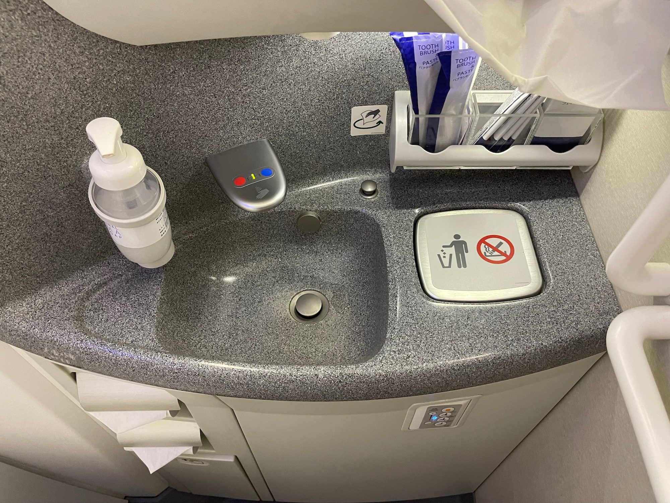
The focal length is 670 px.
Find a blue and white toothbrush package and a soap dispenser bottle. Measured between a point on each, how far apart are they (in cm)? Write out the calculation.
Blue and white toothbrush package: pixel (436, 84), depth ≈ 77.3 cm
Soap dispenser bottle: pixel (128, 197), depth ≈ 72.2 cm
Difference across the image ≈ 36.3 cm
Depth difference = 77.3 − 72.2 = 5.1 cm
Straight-line distance = √(difference across the image² + depth difference²) = √(36.3² + 5.1²) = 36.7 cm
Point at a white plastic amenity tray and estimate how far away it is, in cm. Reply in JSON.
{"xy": [479, 151], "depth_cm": 83.5}
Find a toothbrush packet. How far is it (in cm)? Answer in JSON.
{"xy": [422, 70], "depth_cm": 75.9}
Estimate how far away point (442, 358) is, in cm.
74.8
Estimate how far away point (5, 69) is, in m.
0.65
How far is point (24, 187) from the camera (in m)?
0.71
